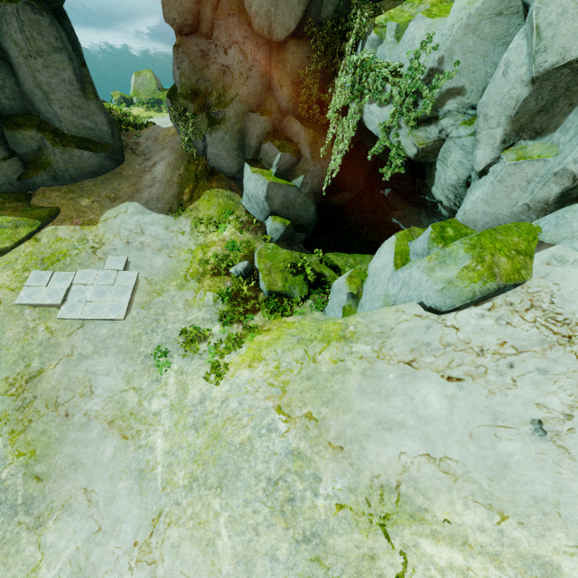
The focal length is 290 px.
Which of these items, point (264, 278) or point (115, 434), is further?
point (264, 278)

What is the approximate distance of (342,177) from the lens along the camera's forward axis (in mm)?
15281

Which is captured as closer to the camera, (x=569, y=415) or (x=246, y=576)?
(x=569, y=415)

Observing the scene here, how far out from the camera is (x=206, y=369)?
984 cm

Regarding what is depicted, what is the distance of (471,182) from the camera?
743 centimetres

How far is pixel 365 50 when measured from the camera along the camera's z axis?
322 inches

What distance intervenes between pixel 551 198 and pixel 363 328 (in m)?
4.76

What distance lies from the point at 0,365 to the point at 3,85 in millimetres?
12791

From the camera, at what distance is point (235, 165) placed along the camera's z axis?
13922 mm

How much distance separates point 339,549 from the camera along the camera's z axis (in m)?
5.18

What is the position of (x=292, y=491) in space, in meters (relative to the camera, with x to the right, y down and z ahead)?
(0.07, 4.18, 5.96)

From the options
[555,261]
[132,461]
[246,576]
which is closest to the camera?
[246,576]

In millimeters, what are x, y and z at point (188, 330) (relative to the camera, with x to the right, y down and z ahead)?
(-3969, 1655, 11391)

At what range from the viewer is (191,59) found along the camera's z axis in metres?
12.8

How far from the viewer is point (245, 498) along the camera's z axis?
637 centimetres

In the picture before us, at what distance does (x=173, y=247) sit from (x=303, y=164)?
7237 millimetres

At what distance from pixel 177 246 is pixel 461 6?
12.7 m

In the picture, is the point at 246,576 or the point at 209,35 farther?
the point at 209,35

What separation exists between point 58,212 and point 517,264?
1817 cm

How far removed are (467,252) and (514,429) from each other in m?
3.48

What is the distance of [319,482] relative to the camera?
5.82 m

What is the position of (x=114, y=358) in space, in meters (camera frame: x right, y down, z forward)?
(-6.42, 2.54, 10.61)

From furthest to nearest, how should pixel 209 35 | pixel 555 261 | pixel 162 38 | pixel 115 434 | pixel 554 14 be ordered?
pixel 162 38 > pixel 209 35 > pixel 115 434 > pixel 555 261 > pixel 554 14
